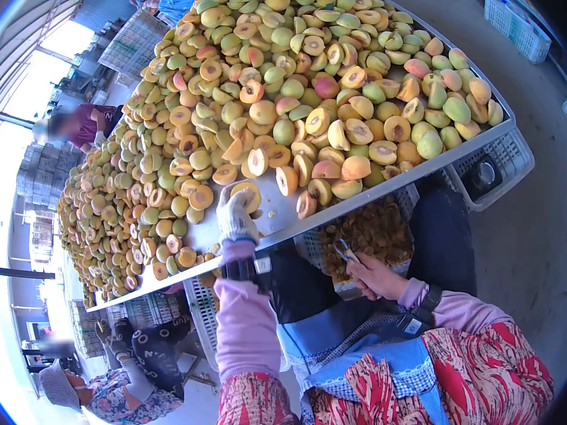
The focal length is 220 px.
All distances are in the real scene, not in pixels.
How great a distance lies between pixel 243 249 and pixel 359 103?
14.44 inches

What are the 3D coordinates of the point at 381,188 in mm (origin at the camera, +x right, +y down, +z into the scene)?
(172, -42, 353)

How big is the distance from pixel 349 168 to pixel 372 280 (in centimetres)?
20.0

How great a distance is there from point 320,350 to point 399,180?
0.352 meters

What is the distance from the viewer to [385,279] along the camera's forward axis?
12.86 inches

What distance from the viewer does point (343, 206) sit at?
385 mm

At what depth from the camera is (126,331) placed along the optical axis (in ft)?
3.065

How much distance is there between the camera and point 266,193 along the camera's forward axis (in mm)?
512

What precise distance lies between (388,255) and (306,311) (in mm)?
412

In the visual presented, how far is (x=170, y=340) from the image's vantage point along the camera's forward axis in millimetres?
738

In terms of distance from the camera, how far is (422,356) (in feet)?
0.606

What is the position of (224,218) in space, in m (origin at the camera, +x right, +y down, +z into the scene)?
(-0.103, 0.010, 0.375)

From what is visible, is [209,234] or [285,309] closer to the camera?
[285,309]

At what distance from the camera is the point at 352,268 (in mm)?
364

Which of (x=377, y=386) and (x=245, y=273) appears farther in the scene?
(x=245, y=273)

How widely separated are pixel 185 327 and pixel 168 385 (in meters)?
0.322

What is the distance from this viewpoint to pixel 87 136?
4.040ft

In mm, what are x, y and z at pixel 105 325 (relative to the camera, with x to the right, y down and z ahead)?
(-981, 620, 774)

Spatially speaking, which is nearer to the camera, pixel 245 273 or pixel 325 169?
pixel 245 273

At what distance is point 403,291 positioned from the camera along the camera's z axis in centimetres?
30.8

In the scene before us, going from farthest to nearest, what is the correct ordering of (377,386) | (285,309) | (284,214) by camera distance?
1. (284,214)
2. (285,309)
3. (377,386)

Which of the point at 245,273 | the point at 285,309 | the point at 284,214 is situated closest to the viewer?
the point at 245,273

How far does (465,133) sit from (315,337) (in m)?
0.506
